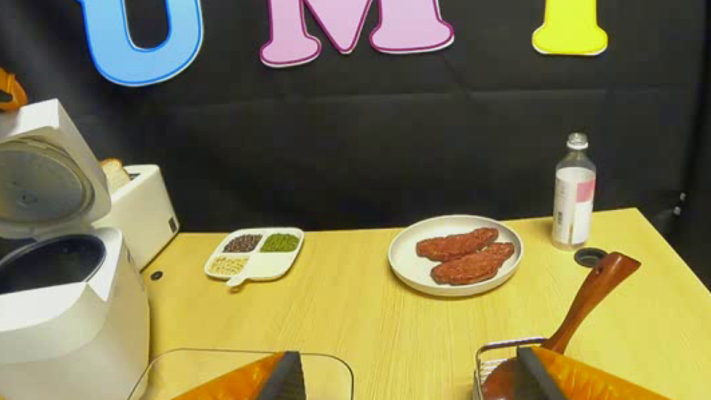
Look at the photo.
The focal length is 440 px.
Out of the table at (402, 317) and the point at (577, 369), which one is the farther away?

The table at (402, 317)

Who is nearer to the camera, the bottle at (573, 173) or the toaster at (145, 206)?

The bottle

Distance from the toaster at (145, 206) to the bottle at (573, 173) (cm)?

Around 71.6 cm

